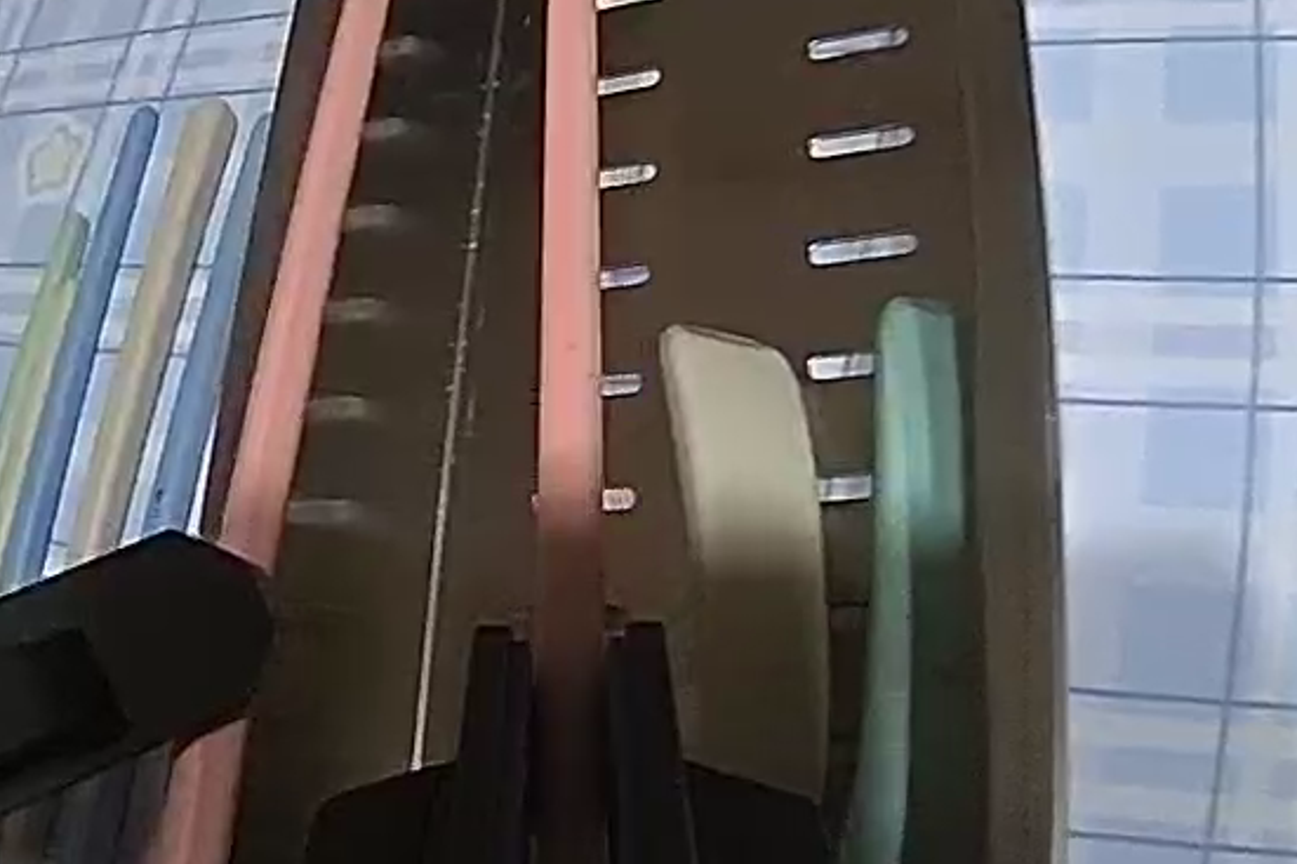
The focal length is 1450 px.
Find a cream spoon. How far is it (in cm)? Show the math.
Location: (747, 495)
Edges: (678, 566), (824, 563)
Apparent span = √((824 - 678)² + (566 - 563)²) = 146 px
Actual span ≈ 1.7 cm
Depth = focal length · actual span / apparent span = 1450 · 1.7 / 146 = 16.9 cm
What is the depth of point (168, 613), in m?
0.132
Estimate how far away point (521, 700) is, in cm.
10.9
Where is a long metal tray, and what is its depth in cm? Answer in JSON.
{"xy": [1006, 48], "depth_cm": 14.1}
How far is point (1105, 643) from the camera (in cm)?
15.1
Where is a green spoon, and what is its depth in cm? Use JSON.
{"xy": [912, 519], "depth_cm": 14.7}
